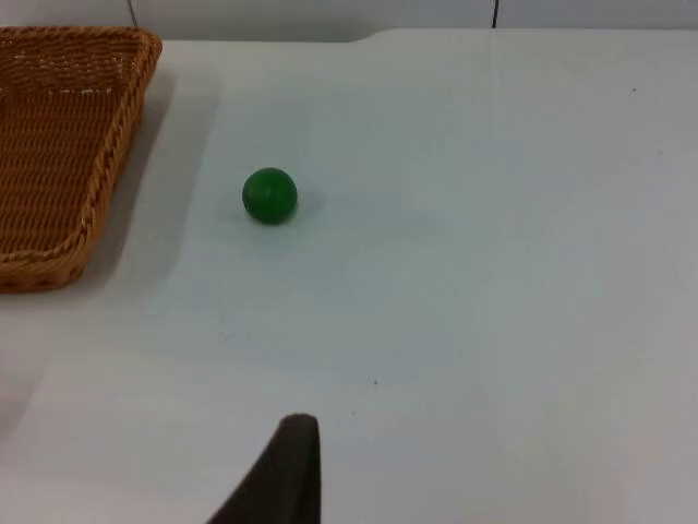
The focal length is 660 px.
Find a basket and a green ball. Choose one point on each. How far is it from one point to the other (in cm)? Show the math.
Basket: at (73, 82), depth ≈ 64.9 cm
Green ball: at (269, 195), depth ≈ 52.7 cm
Gap in the image plane ≈ 23.9 cm
Depth gap = 64.9 - 52.7 = 12.2 cm
Distance = sqrt(gap in the image plane^2 + depth gap^2) = sqrt(23.9^2 + 12.2^2) = 26.8 cm
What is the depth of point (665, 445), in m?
0.410
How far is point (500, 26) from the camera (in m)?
0.734
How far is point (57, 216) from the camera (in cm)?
54.2
